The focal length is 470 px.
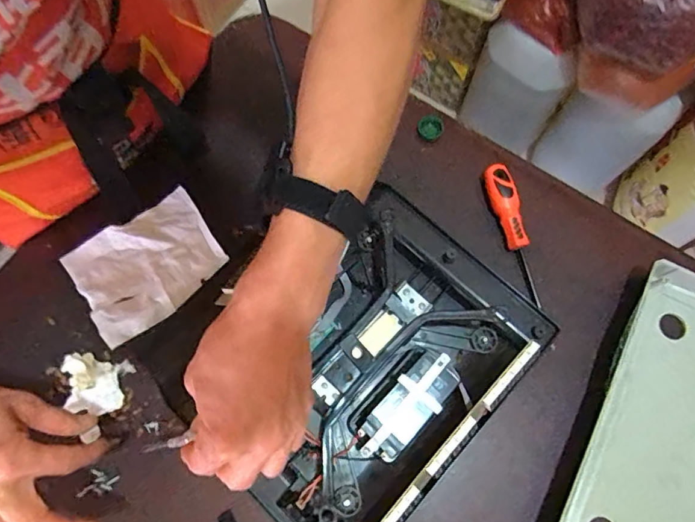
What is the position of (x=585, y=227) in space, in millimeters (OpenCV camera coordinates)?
(289, -40, 575)

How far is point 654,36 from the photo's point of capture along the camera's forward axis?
0.839 meters

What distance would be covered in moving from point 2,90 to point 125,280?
0.248 metres

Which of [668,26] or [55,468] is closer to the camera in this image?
[55,468]

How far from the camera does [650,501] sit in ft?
1.608

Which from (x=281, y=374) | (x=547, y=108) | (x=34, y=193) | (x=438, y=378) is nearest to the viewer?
(x=281, y=374)

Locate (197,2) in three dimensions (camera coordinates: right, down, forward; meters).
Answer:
(-0.443, -0.761, 1.403)

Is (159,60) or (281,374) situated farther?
(159,60)

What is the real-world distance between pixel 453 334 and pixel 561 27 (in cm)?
78.0

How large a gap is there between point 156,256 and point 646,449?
0.590m

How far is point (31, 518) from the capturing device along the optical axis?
356 millimetres

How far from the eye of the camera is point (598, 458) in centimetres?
49.5

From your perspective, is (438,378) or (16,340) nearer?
(438,378)

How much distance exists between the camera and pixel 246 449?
0.284 meters

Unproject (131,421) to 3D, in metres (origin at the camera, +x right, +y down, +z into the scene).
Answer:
(-0.236, 0.175, 0.514)

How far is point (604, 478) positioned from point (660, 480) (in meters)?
0.061

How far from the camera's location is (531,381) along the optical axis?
1.707 feet

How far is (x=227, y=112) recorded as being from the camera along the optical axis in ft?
2.060

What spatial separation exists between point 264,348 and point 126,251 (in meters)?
0.360

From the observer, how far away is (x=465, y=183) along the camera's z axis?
59.6 centimetres

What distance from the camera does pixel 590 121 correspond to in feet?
3.873

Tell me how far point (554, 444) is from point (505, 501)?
0.259 ft

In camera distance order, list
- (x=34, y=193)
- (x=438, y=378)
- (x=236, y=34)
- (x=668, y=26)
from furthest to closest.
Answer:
(x=668, y=26), (x=236, y=34), (x=34, y=193), (x=438, y=378)
